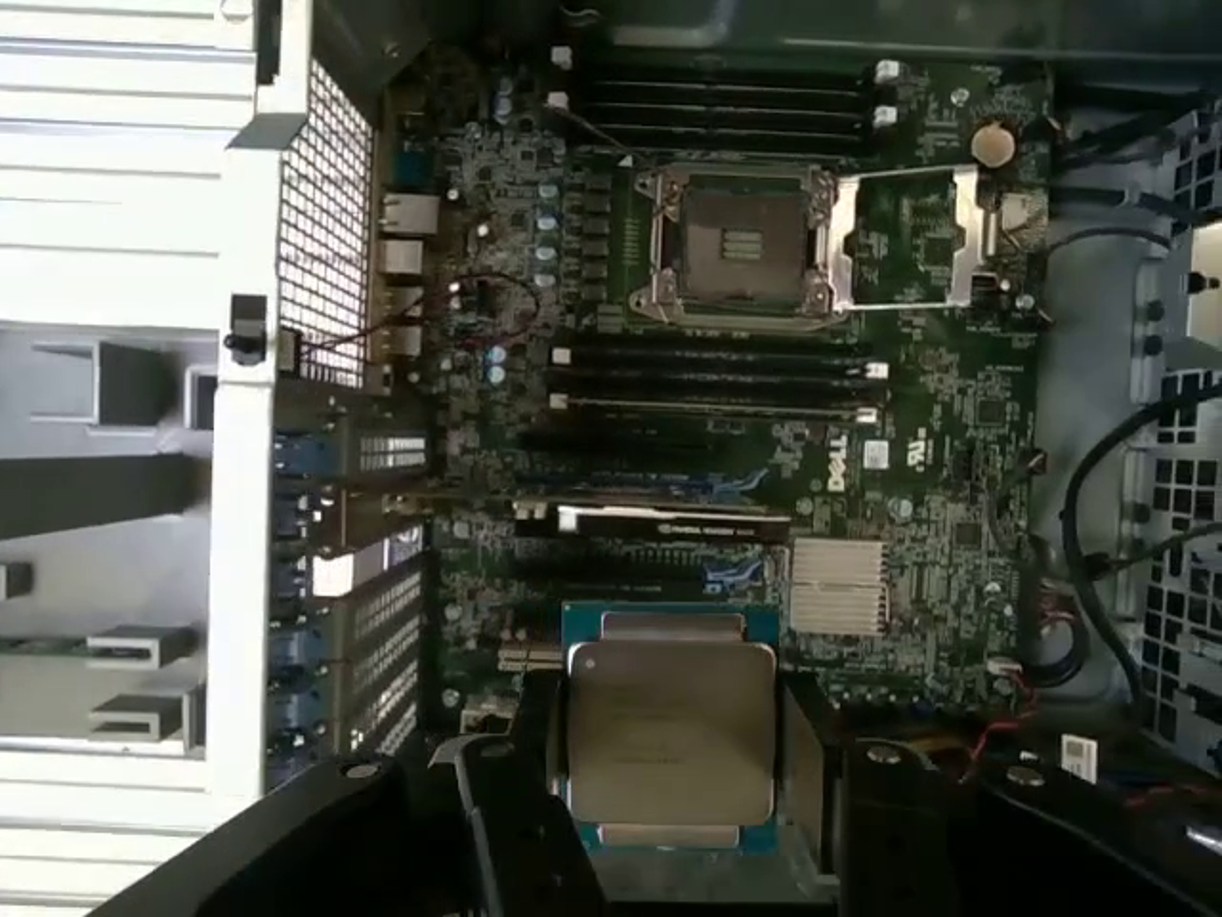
Q1. With a depth crop keeping only points closer than some threshold, which of the expansion card at pixel column 650, row 518 or the cpu could be kept while the other is removed?
A1. The cpu

Q2. If a printer prints this photo starting from its bottom edge, which of the cpu or the expansion card at pixel column 650, row 518 gets printed first?
A2. The cpu

Q3. Reading the picture downward from its upper edge, which comes last, the expansion card at pixel column 650, row 518 or the cpu?
A3. The cpu

Q4. Which would a lidar pulse from the camera bounce back from later: the cpu or the expansion card at pixel column 650, row 518?
A4. The expansion card

